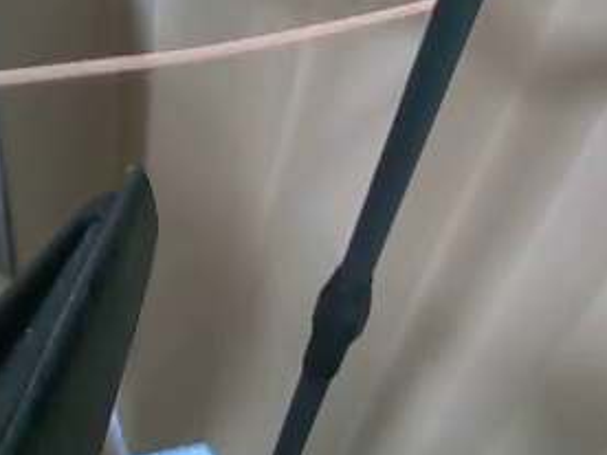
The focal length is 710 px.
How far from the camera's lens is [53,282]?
0.396 feet

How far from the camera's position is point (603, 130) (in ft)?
1.764

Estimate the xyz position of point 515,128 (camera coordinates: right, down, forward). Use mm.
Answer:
(171, -78, 558)

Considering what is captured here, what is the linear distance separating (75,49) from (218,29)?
0.143 m

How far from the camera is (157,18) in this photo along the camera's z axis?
1.911 feet

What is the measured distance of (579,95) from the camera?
1.715 ft

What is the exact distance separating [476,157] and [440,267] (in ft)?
0.463

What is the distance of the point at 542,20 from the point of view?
0.491m

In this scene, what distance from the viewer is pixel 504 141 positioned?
0.569 meters

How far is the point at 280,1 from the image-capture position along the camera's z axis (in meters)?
0.541

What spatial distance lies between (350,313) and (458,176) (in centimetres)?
21.5

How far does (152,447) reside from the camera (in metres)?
1.150

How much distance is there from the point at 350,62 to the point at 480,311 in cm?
30.3

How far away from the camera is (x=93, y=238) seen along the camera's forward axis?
0.404 feet

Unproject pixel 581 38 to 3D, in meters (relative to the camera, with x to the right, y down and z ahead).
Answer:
(0.199, -0.134, 0.492)

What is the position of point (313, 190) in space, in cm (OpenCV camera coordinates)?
(1.2, -3.4, 66.2)
